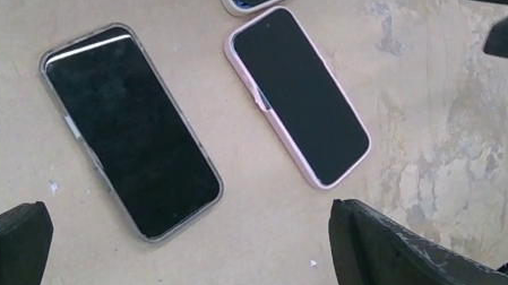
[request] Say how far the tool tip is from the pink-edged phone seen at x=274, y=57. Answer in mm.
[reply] 273 mm
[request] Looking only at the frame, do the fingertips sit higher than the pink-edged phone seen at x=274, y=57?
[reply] no
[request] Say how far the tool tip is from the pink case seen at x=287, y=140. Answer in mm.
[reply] 256 mm
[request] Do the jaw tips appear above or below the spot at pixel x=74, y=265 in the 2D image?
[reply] above
